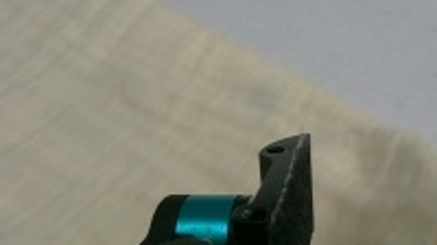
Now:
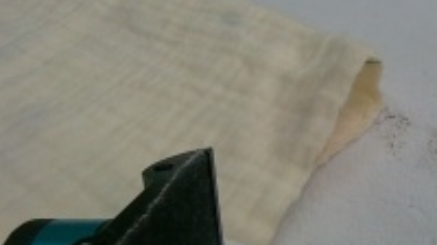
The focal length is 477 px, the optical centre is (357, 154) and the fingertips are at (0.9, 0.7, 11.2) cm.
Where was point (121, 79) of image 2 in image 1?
[110, 185]
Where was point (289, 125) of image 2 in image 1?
out of view
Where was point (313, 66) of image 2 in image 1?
[379, 188]
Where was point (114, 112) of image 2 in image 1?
[99, 243]
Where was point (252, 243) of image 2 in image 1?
out of view
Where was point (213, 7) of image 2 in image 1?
[238, 80]
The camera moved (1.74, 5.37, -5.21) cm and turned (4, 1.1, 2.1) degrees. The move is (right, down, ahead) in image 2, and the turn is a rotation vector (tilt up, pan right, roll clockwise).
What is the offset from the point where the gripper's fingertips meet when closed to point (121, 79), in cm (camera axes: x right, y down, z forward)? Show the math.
Match in image 1: (110, 185)
Lens distortion: small
Without the rotation = (110, 185) rotated by (-4, -1.1, -2.1) degrees = (98, 229)
Shift in y = 229 - 79 = 150 px
Pixels from centre = 229 - 154 = 75 px
Depth = (focal length * move down - pixels from centre * move ahead) / shift = (477 * 5.37 - 75 * (-5.21)) / 150 = (2561.49 - (-390.75)) / 150 = 2952.24 / 150 = 19.7 cm
Right of the camera = (x - centre x) * depth / focal length = (121 - 357) * 19.7 / 477 = -9.7 cm
Down from the camera = (y - centre y) * depth / focal length = (79 - 154) * 19.7 / 477 = -3.1 cm
From the fingertips = (right, down, depth) - fingertips = (-9.7, -3.1, 19.7) - (0.9, 0.7, 11.2) = (-10.6, -3.8, 8.5) cm
Would the fingertips close on that exact spot? no
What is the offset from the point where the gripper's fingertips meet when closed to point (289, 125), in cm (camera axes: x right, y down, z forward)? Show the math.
Match in image 1: out of view, so can't triangulate
Depth ≈ 18.2 cm
Right of the camera = (x - centre x) * depth / focal length = (289 - 357) * 18.2 / 477 = -2.6 cm
Down from the camera = (y - centre y) * depth / focal length = (125 - 154) * 18.2 / 477 = -1.1 cm
From the fingertips = (right, down, depth) - fingertips = (-2.6, -1.1, 18.2) - (0.9, 0.7, 11.2) = (-3.5, -1.8, 7.0) cm
Would the fingertips close on that exact spot? no
